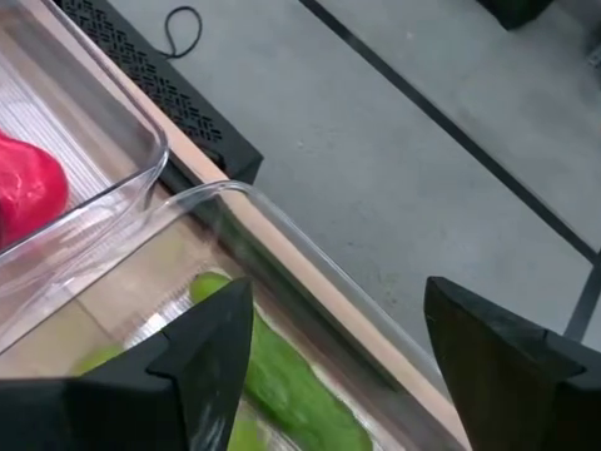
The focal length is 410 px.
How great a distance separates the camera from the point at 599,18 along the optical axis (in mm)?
2457

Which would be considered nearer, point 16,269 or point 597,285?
point 16,269

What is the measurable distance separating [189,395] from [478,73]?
84.90 inches

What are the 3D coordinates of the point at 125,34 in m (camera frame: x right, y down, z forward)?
(-0.297, -0.325, 0.689)

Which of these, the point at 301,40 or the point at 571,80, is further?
the point at 571,80

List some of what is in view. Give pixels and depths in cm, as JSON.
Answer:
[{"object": "green cucumber", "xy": [286, 377], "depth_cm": 24.9}]

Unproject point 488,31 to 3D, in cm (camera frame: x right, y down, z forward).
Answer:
(95.8, -98.4, 205.4)

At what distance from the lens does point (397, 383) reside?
0.948 feet

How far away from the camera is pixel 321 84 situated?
1569 millimetres

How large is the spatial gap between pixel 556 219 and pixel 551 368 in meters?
1.92

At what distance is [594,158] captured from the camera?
1918 mm

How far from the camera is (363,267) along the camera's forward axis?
1.31 meters

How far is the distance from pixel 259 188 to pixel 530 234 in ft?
3.58

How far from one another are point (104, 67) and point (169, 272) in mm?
173

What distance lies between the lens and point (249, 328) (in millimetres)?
102

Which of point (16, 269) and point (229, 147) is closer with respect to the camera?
point (16, 269)

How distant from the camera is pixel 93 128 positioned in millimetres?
313

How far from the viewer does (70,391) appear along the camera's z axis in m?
0.04
